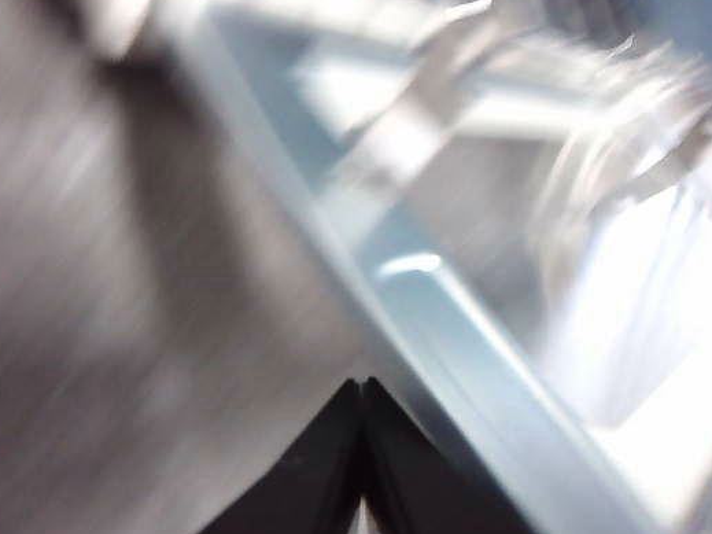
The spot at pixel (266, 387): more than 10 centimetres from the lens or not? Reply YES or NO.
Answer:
YES.
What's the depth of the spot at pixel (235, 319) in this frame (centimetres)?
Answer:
18.1 centimetres.
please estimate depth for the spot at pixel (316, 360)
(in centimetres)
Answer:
19.8 centimetres.
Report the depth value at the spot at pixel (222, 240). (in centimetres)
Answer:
18.6 centimetres.
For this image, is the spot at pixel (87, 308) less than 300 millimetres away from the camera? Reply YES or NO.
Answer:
YES.
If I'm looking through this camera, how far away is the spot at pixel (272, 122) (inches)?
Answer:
6.3 inches.
